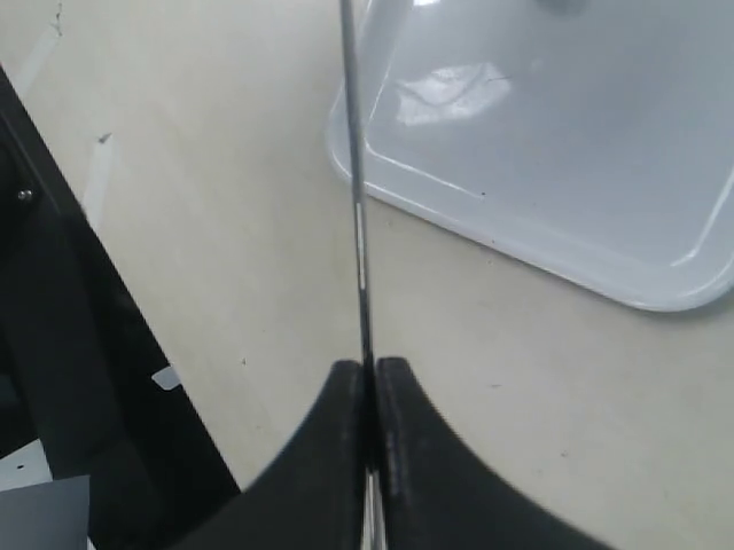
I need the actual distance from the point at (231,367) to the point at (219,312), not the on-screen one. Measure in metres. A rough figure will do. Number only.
0.03

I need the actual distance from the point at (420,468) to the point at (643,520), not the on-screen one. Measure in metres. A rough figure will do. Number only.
0.21

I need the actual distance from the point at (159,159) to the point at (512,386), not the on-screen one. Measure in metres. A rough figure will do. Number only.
0.26

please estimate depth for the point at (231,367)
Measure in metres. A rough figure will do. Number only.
0.34

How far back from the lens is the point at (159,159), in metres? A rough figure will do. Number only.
0.37

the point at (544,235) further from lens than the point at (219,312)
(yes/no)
no

